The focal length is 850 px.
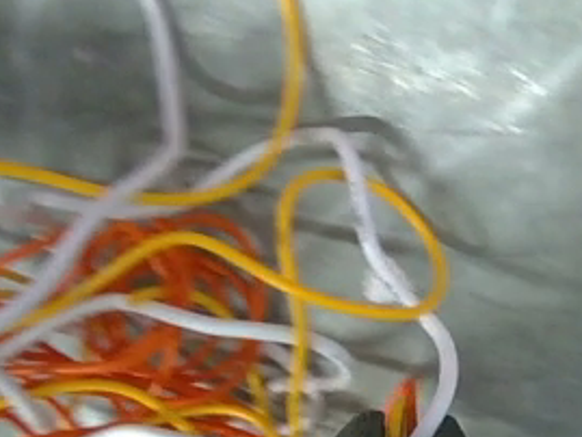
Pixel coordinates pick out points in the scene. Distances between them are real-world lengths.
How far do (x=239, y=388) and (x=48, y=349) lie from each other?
38mm

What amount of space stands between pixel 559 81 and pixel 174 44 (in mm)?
67

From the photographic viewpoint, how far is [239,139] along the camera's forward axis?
0.16 metres

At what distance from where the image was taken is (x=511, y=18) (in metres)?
0.13

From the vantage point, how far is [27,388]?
0.547 feet

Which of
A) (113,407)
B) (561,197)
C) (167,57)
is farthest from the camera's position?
(113,407)

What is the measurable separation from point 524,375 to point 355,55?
0.204 feet

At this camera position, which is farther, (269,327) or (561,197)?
(269,327)

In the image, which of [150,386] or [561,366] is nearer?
[561,366]

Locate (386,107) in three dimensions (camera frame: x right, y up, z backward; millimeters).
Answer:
(16, 18, -141)

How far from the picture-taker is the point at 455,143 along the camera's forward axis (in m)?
0.14

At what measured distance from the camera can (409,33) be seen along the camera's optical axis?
13.4 cm

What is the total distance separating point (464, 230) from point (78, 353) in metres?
0.08

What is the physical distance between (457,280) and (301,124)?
0.04m

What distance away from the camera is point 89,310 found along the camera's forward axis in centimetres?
16.4

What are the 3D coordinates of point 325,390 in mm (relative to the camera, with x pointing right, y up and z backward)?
(7, -34, -168)

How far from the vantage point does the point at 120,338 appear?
172 mm

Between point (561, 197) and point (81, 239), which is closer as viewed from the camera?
point (561, 197)

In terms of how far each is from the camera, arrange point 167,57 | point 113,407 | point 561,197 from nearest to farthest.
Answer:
point 561,197 < point 167,57 < point 113,407

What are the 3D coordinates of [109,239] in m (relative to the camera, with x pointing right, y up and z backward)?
(-0.033, -0.004, -0.168)

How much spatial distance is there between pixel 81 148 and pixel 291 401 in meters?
0.06

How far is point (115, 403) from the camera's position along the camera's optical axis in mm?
172

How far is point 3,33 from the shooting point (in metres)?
0.17
